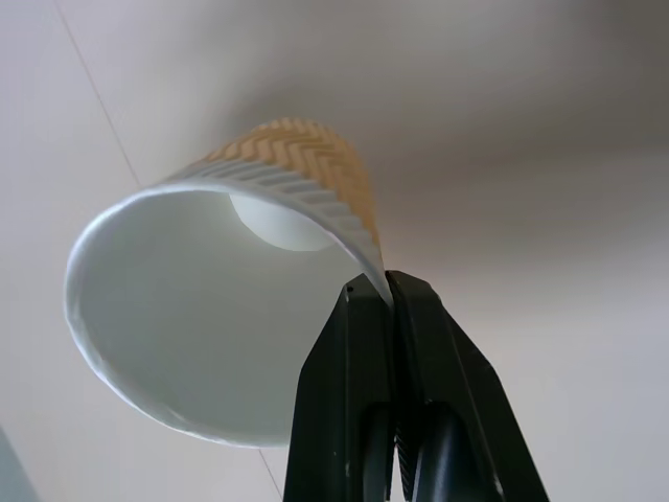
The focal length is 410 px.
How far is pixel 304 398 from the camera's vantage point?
63 millimetres

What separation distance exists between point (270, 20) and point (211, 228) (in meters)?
0.10

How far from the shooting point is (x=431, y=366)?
6.4 cm

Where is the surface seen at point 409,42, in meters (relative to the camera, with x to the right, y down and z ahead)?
(0.029, -0.084, 0.163)

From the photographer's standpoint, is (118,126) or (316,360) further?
(118,126)

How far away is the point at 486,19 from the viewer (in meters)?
0.15

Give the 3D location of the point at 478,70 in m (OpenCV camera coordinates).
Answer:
(0.055, -0.070, 0.157)

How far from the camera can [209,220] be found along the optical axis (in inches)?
5.86

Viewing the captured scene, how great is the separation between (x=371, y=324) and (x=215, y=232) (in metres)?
0.10

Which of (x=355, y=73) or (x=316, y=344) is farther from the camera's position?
(x=355, y=73)

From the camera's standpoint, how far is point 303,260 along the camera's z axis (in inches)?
6.72

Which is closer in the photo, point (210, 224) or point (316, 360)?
point (316, 360)

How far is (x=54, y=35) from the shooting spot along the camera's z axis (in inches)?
9.91

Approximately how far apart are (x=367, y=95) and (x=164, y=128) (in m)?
0.13

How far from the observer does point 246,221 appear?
0.17 metres

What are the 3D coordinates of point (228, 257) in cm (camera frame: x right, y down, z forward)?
(-4.1, 0.2, 15.6)

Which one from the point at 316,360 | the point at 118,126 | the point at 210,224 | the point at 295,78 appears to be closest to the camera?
the point at 316,360

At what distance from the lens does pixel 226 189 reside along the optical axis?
0.250 feet

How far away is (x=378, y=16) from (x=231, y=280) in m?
0.12

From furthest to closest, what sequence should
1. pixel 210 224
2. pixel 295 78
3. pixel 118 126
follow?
pixel 118 126 > pixel 295 78 > pixel 210 224

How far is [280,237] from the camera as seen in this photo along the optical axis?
6.72 inches

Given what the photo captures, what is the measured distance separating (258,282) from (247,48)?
11.5cm

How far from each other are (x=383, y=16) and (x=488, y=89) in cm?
5.2
